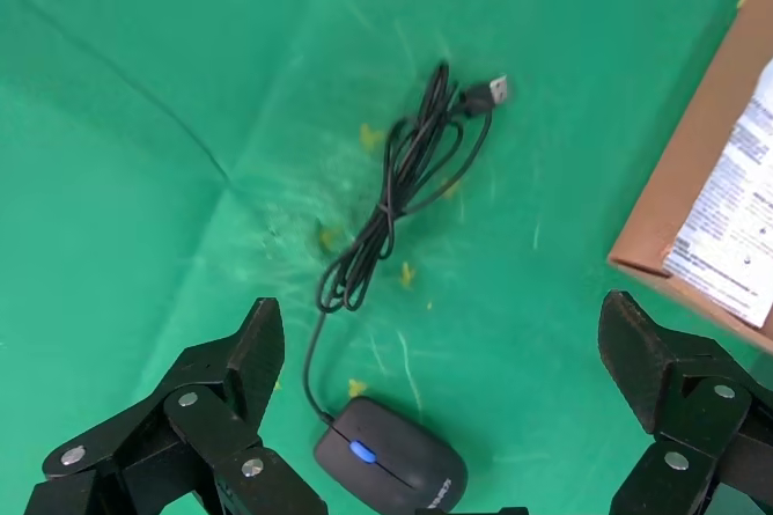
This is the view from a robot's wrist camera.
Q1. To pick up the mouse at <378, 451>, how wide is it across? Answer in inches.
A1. ~2.1 in

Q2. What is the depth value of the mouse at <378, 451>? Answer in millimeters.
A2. ~280 mm

